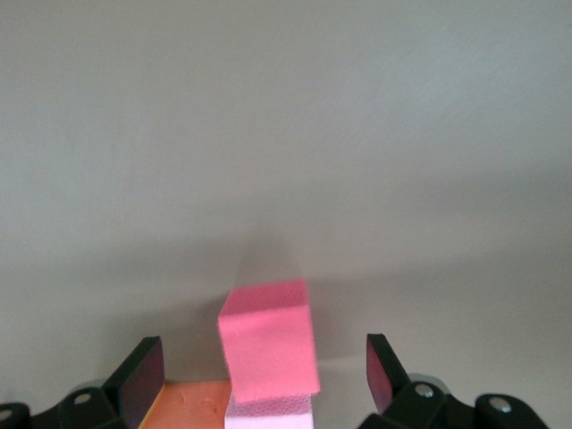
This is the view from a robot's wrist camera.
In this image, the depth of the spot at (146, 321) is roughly 279mm.
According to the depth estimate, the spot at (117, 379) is 115mm from the camera.
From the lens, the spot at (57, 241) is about 271mm away.
